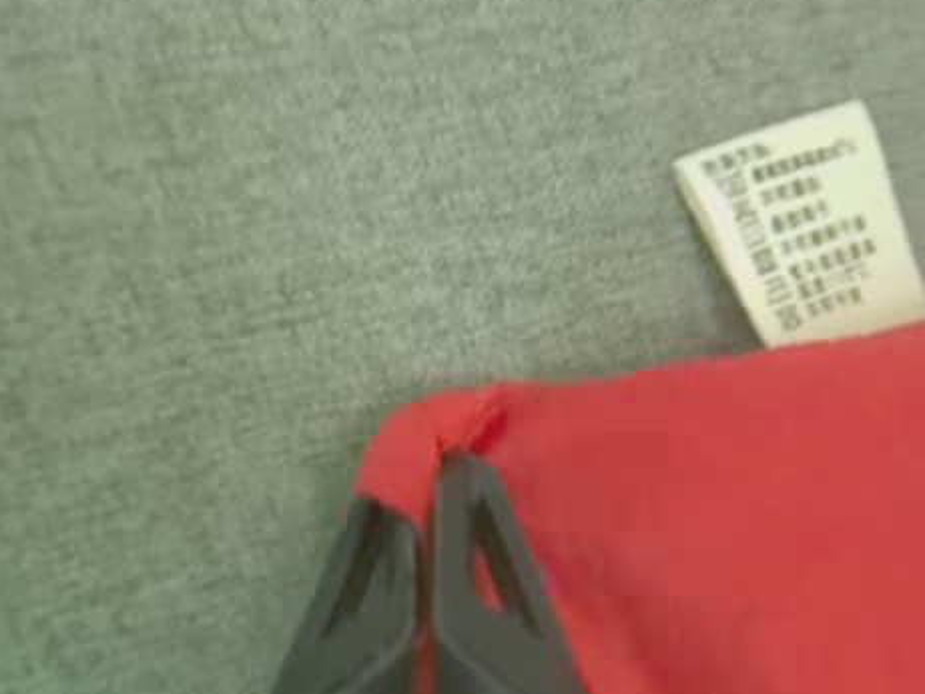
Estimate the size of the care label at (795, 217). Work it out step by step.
Physical size ≈ 2.6 cm
Endpoints: (767, 129), (833, 335)
Size in the image = √((833 − 767)² + (335 − 129)²) = 216 px
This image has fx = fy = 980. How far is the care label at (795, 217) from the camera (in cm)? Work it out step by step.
Depth = focal length × physical size ÷ size in the image = 980 × 2.6 ÷ 216 = 11.8 cm
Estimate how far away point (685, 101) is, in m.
0.11
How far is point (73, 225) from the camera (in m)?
0.09
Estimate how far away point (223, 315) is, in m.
0.10
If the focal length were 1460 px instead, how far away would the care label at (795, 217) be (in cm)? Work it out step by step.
Depth = focal length × physical size ÷ size in the image = 1460 × 2.6 ÷ 216 = 17.6 cm
